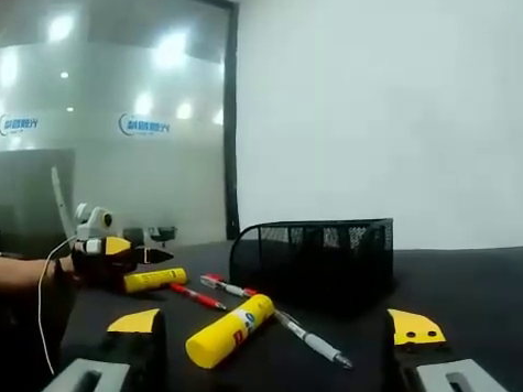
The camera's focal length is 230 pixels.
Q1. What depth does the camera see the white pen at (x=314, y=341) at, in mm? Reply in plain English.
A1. From the viewpoint of this photo, the white pen at (x=314, y=341) is 171 mm away.

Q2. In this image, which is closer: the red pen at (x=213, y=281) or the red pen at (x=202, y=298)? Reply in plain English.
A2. Between the red pen at (x=213, y=281) and the red pen at (x=202, y=298), the one that comes first in depth is the red pen at (x=202, y=298).

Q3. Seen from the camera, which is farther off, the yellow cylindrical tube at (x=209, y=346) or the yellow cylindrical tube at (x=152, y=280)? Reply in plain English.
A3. Out of the yellow cylindrical tube at (x=209, y=346) and the yellow cylindrical tube at (x=152, y=280), the one further from the camera is the yellow cylindrical tube at (x=152, y=280).

